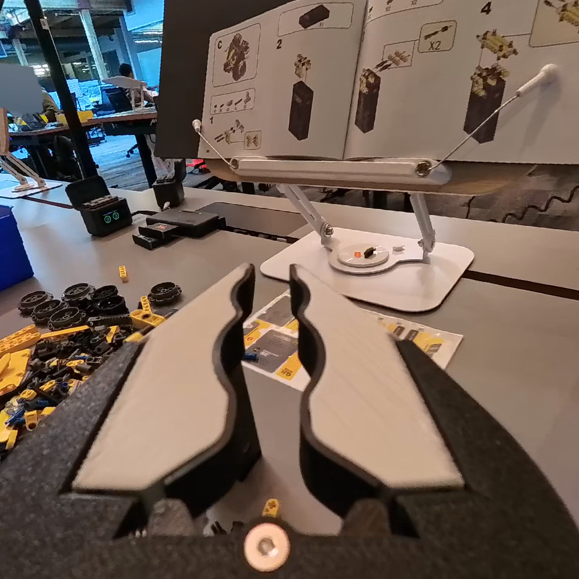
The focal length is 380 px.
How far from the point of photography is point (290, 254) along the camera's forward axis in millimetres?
519

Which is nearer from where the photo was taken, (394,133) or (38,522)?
(38,522)

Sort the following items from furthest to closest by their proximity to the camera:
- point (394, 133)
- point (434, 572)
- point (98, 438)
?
point (394, 133) > point (98, 438) > point (434, 572)

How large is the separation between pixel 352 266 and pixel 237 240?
0.699 feet

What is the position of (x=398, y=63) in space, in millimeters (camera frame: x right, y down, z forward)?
(82, -171, 302)

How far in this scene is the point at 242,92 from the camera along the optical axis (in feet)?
1.286

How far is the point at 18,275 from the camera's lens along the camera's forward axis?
0.534 m

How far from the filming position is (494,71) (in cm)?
27.4

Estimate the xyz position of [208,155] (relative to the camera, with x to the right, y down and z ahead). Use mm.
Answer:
(-92, -150, 434)

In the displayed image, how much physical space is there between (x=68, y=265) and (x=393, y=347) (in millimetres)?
608

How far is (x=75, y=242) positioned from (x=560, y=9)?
693mm

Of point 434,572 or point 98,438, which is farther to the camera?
point 98,438

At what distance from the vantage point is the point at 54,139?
4590 mm

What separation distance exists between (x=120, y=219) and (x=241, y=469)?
59.6 cm

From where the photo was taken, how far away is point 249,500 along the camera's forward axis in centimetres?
22.4

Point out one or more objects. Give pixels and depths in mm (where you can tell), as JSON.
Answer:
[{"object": "sticker sheet", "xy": [414, 336]}, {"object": "white book stand", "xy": [364, 279], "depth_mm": 439}]

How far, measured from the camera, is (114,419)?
0.239ft

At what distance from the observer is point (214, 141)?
0.425 metres
